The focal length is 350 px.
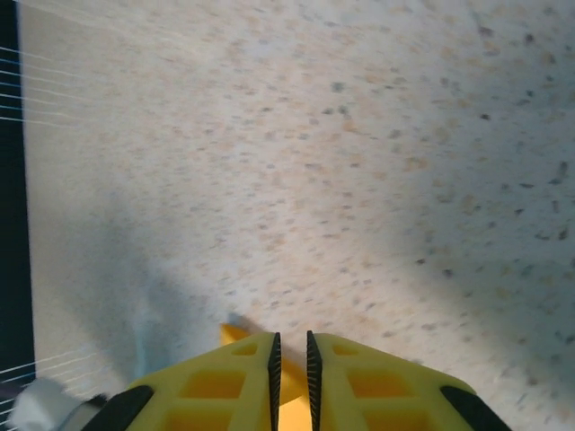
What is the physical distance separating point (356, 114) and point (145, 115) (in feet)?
0.56

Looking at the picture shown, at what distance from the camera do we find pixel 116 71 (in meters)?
0.27

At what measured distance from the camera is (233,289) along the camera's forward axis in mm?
176

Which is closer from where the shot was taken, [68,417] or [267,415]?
[267,415]

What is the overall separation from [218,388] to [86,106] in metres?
0.34

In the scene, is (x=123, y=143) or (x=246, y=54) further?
(x=123, y=143)

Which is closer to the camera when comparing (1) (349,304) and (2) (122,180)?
(1) (349,304)

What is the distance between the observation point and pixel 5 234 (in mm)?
561

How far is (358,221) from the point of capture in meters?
0.12

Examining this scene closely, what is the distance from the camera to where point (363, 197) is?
0.394ft

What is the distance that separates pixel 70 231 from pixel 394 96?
39.4 cm

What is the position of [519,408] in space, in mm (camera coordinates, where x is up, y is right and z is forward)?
(-49, 60, 90)

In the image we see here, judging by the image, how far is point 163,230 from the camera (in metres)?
0.23

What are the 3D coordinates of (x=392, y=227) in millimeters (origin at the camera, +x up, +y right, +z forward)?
(-3, 33, 113)

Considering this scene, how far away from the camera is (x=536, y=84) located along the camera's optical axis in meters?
0.08

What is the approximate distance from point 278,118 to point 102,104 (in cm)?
21.9

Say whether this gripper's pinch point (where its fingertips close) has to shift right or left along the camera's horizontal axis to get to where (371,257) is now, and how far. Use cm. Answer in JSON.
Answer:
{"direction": "right", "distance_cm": 2.7}

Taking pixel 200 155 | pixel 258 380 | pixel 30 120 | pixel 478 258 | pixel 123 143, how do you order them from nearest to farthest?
pixel 258 380
pixel 478 258
pixel 200 155
pixel 123 143
pixel 30 120

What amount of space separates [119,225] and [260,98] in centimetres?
18.7

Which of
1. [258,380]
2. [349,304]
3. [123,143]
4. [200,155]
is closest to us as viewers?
[258,380]

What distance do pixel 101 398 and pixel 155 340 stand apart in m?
0.06

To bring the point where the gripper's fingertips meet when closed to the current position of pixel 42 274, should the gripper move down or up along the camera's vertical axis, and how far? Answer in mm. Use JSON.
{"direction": "down", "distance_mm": 46}

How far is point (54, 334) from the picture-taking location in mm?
473

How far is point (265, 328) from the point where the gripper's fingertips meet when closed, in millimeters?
65

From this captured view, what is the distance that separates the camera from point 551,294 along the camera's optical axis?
8.4 centimetres

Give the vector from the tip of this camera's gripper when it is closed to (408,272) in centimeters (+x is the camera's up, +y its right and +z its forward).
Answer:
(1.8, 3.6, 1.7)

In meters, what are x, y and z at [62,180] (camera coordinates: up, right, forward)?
(0.044, -0.260, 0.400)
